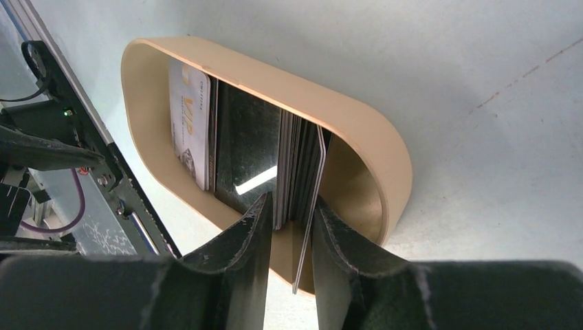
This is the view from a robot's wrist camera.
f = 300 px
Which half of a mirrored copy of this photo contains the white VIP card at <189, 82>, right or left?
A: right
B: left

A

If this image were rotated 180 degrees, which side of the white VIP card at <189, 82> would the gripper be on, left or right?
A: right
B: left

B

